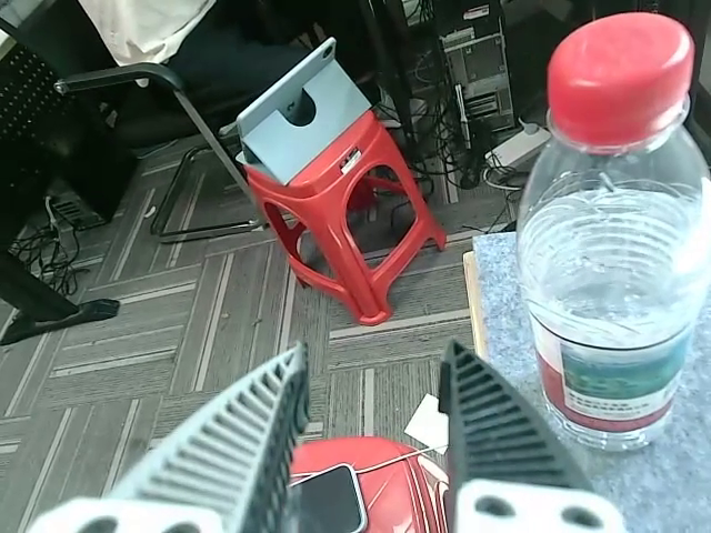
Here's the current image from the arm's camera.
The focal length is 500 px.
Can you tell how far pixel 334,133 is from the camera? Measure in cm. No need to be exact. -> I'd say 107 cm.
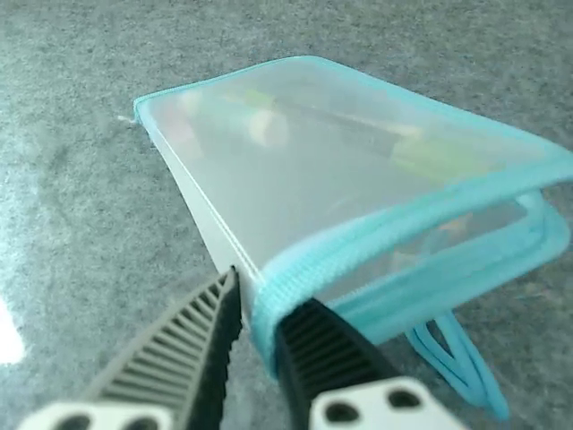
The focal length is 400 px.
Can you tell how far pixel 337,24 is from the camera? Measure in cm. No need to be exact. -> I'd say 27 cm.
